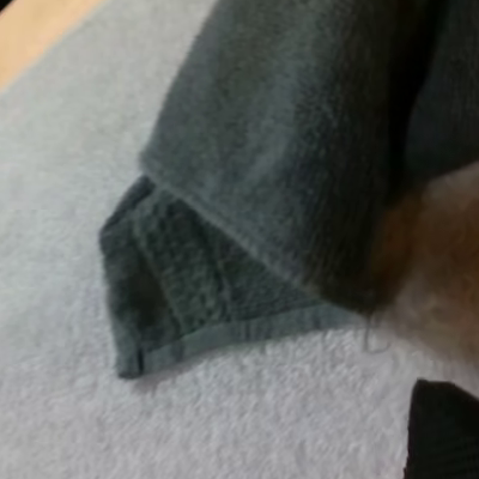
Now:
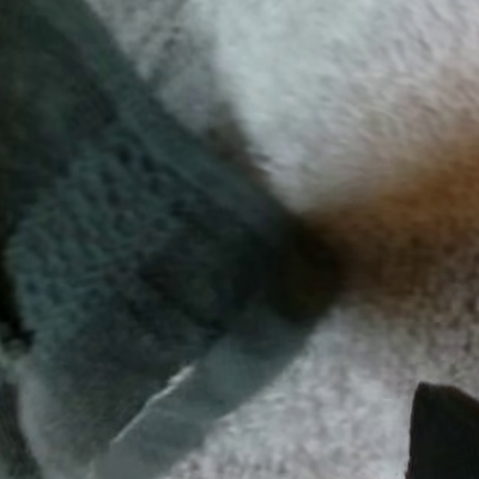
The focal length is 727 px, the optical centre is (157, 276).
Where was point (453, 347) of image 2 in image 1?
out of view
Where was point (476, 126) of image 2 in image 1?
out of view
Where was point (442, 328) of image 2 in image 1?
out of view
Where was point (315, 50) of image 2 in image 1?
out of view
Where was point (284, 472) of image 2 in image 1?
out of view
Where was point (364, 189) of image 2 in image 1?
out of view
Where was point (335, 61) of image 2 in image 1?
out of view
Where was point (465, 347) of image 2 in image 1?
out of view
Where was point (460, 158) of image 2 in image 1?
out of view
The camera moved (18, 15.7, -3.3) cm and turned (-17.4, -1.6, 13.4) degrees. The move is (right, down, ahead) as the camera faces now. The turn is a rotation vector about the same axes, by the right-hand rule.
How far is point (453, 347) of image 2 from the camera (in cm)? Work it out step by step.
Same point in image 1: out of view, so can't triangulate
Depth by eye ≈ 14.1 cm
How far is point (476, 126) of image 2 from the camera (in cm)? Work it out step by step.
Same point in image 1: out of view, so can't triangulate
Depth by eye ≈ 13.0 cm
